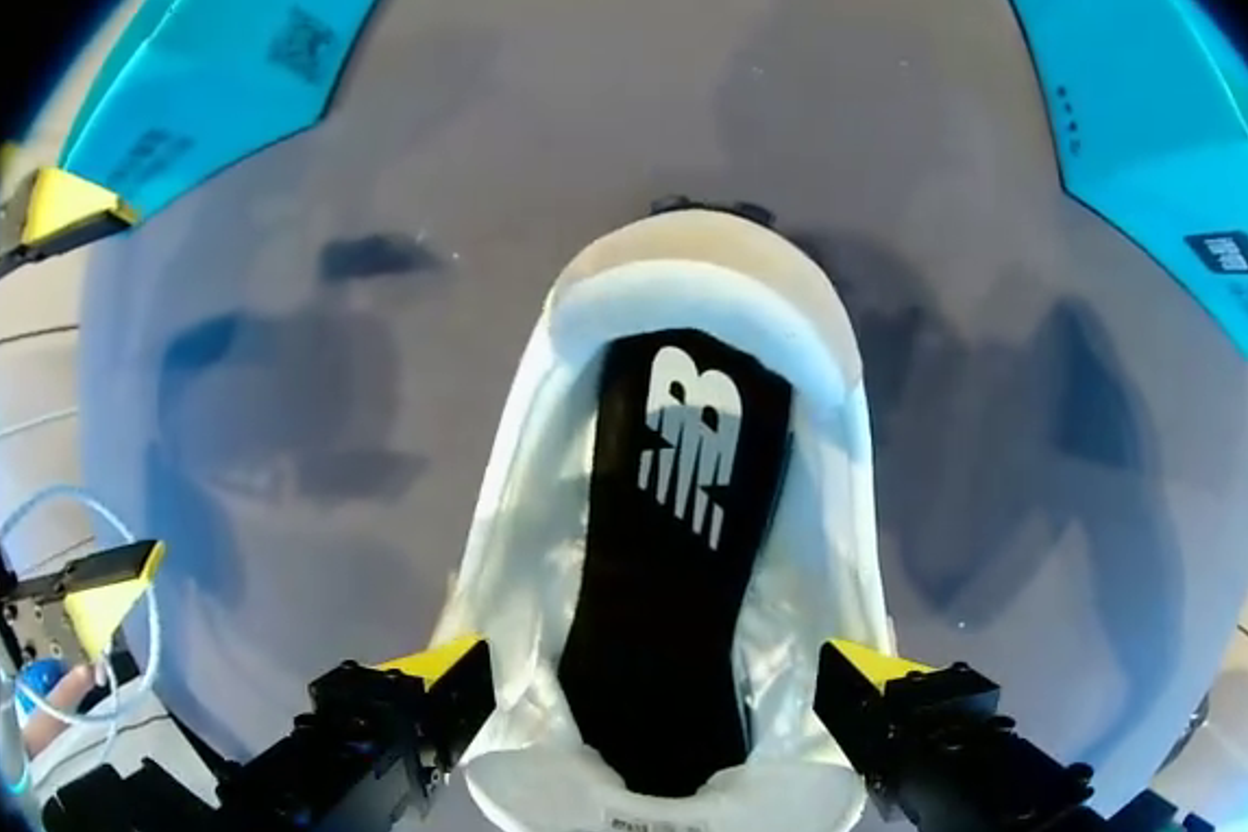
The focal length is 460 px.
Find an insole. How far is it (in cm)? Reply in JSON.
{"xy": [695, 412], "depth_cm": 13.3}
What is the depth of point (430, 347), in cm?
17.6
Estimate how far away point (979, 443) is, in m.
0.171
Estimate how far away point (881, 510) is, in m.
0.182
